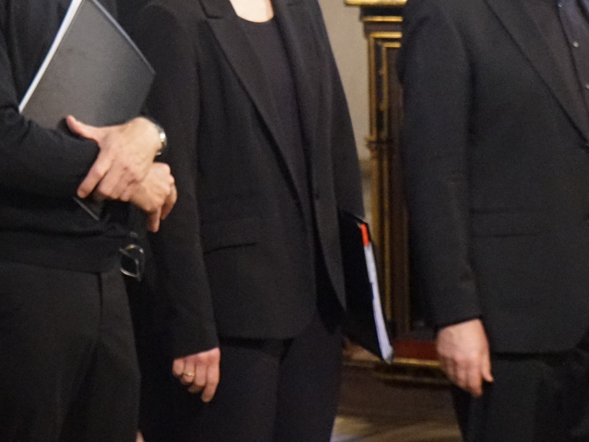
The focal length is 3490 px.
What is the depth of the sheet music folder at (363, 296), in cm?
635.0
